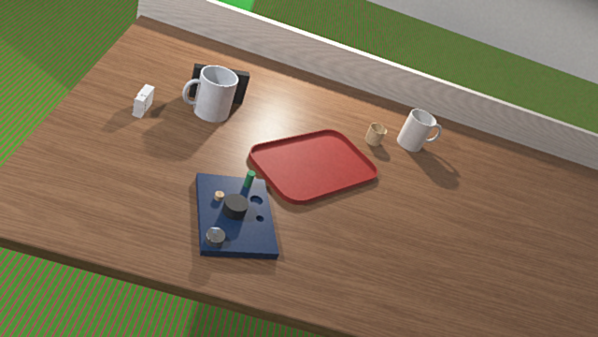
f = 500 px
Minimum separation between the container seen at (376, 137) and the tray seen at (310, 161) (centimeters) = 6.4
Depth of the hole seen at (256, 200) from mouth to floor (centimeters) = 0.7
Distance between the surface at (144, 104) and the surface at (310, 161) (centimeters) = 41.0
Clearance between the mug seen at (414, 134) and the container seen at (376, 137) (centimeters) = 6.3
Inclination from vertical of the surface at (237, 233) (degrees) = 90
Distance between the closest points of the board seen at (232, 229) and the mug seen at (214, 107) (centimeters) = 20.8
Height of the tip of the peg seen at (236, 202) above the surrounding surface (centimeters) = 2.6
